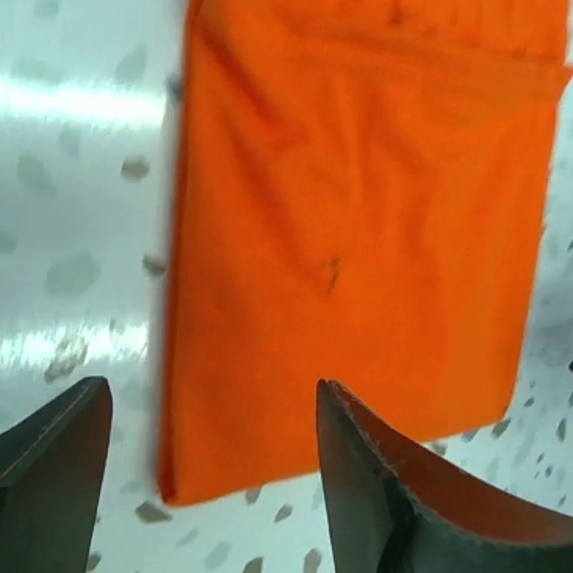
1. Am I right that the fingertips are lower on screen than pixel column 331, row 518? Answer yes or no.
No.
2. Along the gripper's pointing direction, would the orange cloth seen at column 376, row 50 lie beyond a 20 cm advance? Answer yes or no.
No
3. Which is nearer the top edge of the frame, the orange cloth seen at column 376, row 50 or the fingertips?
The orange cloth seen at column 376, row 50 is nearer the top of the frame than the fingertips.
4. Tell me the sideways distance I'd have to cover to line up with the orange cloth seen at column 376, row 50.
6.0 cm to the right, roughly.
